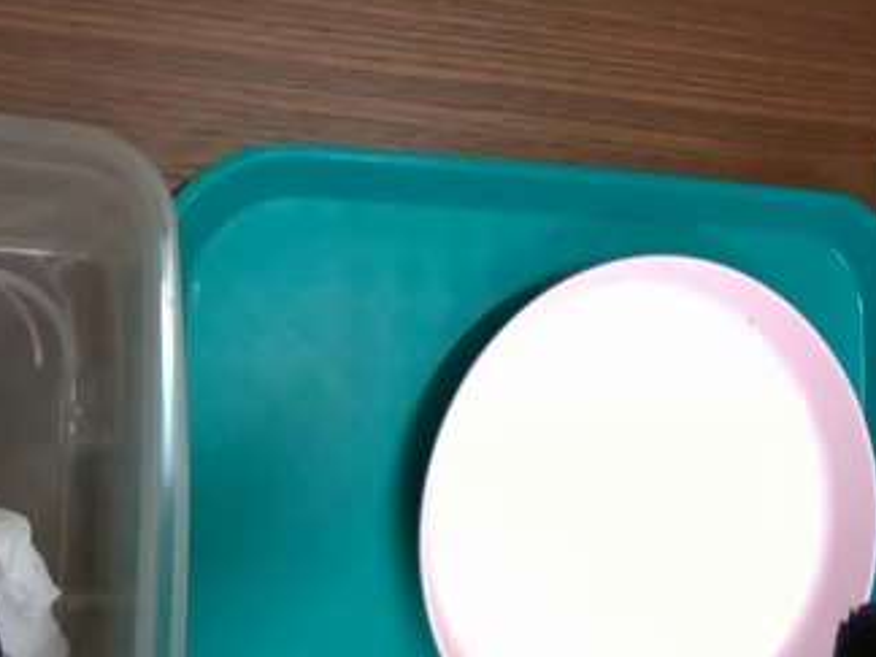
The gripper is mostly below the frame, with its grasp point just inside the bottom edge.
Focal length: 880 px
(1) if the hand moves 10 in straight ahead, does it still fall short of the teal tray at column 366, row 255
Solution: No
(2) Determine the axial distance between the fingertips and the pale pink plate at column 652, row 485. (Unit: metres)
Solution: 0.195 m
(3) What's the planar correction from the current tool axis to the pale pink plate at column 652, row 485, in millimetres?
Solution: 87 mm to the right / 123 mm down
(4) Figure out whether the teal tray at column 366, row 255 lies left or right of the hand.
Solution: Left
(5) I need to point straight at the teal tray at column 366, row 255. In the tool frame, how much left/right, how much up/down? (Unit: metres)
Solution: 0.017 m to the left / 0.036 m down
